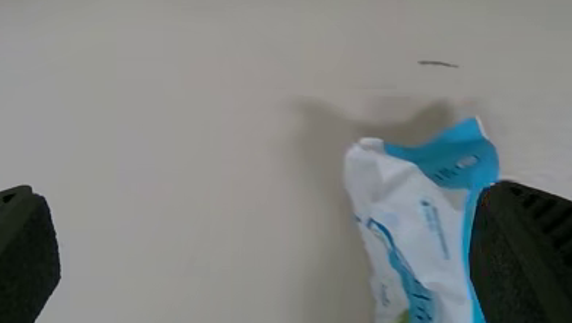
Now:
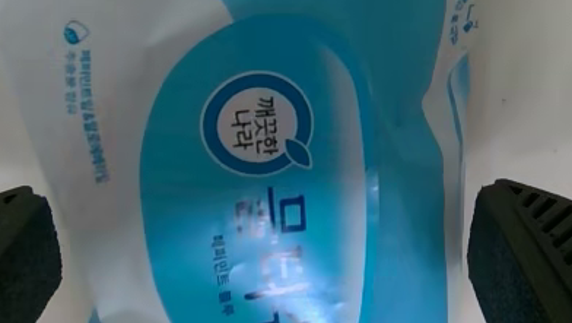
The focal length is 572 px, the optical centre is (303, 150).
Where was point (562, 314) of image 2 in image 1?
on the gripper
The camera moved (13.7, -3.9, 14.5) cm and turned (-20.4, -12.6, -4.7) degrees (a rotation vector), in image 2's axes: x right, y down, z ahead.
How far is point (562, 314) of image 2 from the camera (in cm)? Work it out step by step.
Same point in image 1: it moves with the camera, so can't triangulate
Depth by eye ~ 8.0 cm
